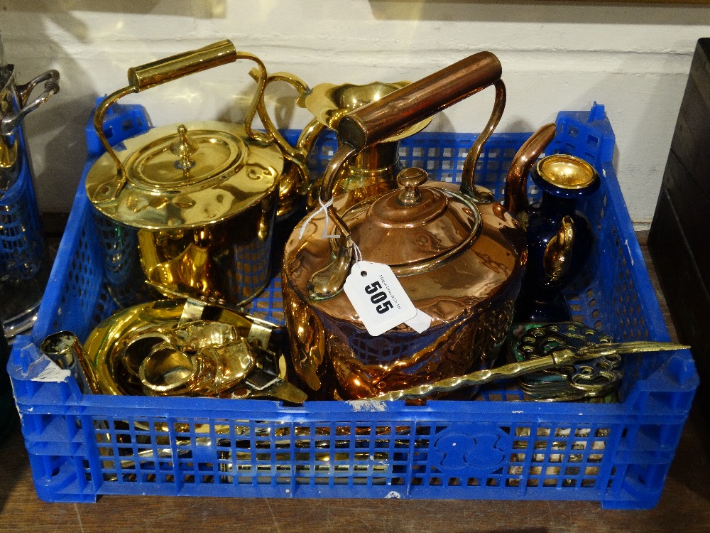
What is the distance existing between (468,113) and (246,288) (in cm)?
39

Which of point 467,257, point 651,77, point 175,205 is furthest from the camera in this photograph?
point 651,77

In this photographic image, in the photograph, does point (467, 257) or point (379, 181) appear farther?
point (379, 181)

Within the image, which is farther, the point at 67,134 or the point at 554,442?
the point at 67,134

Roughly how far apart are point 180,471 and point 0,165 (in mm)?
405

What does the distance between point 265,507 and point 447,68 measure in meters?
0.48

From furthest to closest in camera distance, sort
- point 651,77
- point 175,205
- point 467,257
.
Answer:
point 651,77, point 175,205, point 467,257

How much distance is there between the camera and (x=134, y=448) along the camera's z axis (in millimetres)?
796

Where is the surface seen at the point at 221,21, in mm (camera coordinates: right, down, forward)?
(-173, -317, 1049)

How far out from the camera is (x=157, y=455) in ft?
2.63

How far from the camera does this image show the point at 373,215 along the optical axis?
2.62ft

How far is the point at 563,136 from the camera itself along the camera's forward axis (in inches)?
43.5

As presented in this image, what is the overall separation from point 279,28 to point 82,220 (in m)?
0.35

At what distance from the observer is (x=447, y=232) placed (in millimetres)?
783

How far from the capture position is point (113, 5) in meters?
1.03

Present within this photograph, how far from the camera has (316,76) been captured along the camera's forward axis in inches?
43.1

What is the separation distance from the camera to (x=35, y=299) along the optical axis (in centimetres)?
105

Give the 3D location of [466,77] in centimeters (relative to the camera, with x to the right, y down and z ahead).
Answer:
(11, -18, 79)

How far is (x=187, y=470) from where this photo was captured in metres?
0.83

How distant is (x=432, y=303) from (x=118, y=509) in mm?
390

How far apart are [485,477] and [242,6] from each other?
25.6 inches

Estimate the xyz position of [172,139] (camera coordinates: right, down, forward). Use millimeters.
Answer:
(-229, -159, 1015)
